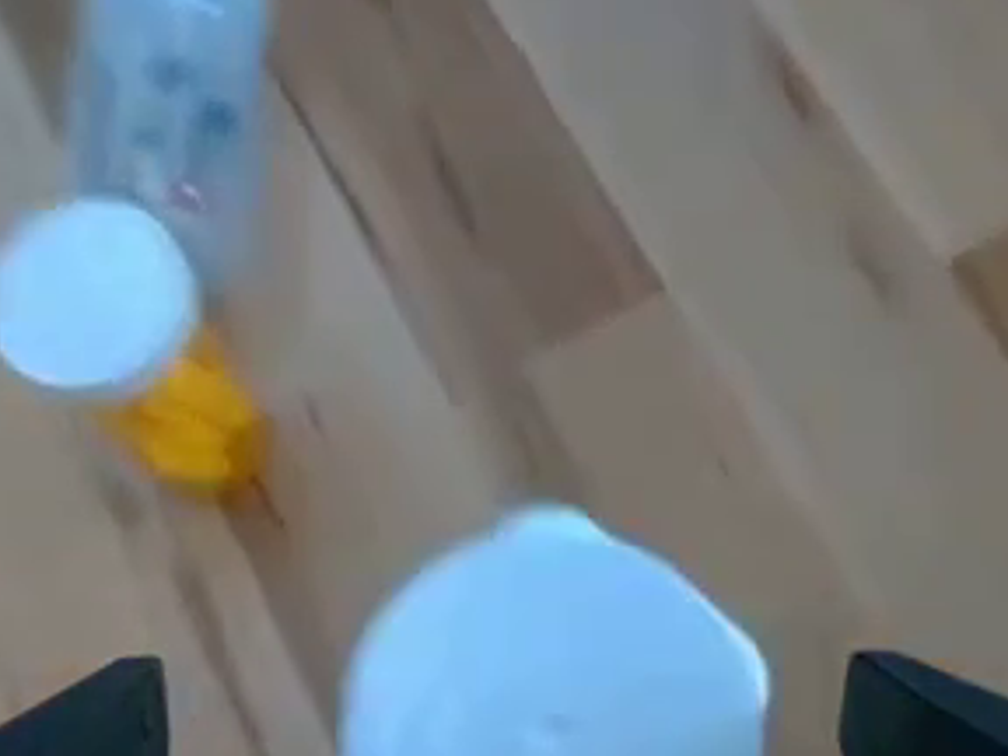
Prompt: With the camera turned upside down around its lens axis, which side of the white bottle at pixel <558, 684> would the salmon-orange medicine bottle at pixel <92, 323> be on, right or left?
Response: right

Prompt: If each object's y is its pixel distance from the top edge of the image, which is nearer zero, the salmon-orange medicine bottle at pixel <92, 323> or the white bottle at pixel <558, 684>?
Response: the salmon-orange medicine bottle

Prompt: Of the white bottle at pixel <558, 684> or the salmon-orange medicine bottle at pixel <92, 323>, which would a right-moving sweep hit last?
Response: the white bottle

